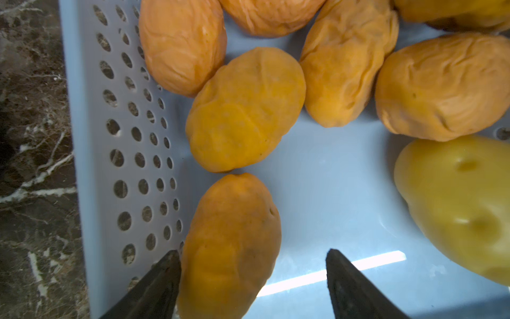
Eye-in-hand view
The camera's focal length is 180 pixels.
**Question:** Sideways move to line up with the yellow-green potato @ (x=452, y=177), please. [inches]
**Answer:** 4.6 to the right

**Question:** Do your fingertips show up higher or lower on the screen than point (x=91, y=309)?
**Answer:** higher

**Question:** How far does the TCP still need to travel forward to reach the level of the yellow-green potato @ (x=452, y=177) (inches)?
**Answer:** 1.0

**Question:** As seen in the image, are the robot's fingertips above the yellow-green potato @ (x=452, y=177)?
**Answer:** no

